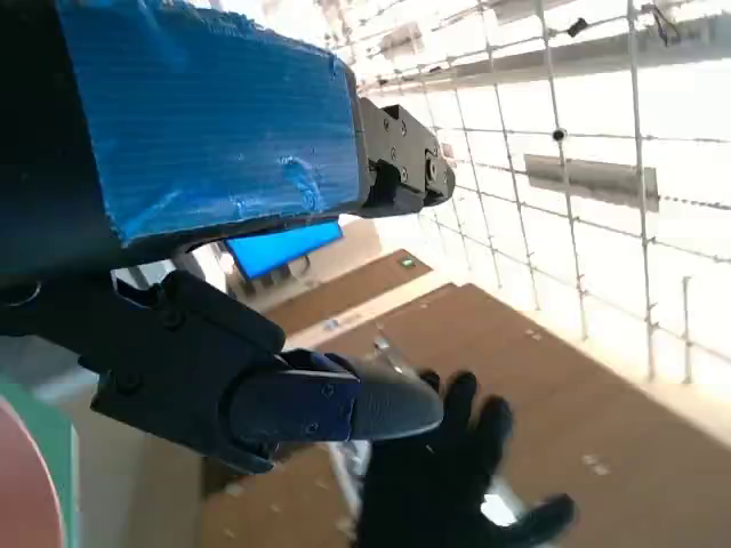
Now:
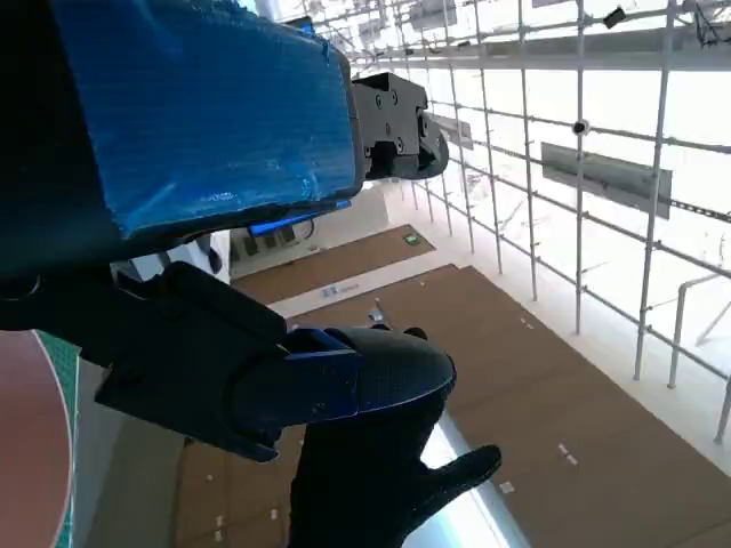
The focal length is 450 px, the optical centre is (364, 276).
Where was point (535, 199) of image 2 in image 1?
[524, 209]
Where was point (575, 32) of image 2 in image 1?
[541, 46]
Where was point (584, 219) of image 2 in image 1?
[576, 224]
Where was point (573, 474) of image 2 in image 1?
[606, 485]
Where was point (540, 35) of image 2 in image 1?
[508, 53]
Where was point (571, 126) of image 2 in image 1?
[550, 134]
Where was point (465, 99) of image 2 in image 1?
[443, 121]
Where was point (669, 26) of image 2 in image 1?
[632, 30]
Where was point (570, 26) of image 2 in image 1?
[536, 41]
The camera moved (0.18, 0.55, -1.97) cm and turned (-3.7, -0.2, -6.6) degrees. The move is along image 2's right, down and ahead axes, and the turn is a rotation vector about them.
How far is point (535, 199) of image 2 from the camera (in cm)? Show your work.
Match in image 1: (524, 209)
Lens distortion: small
Corrected for the turn = (524, 209) rotated by (3.7, 0.2, 6.6) degrees = (536, 198)
Disparity in x = 536 - 535 = 1 px, too small to triangulate
Depth ≈ 364.7 cm
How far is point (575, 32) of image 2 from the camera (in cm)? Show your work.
Match in image 1: (541, 46)
Lens distortion: small
Corrected for the turn = (541, 46) rotated by (3.7, 0.2, 6.6) degrees = (577, 31)
Disparity in x = 577 - 575 = 2 px, too small to triangulate
Depth ≈ 261.4 cm
